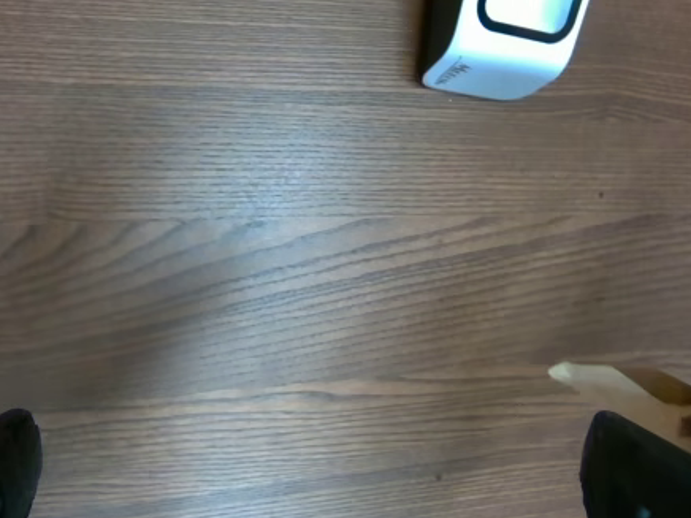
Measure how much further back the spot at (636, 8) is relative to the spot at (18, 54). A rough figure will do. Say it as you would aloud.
fourteen centimetres
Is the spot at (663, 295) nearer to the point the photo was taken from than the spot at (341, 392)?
no
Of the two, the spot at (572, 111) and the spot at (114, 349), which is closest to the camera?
the spot at (114, 349)
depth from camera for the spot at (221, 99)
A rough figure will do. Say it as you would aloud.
thirty-five centimetres
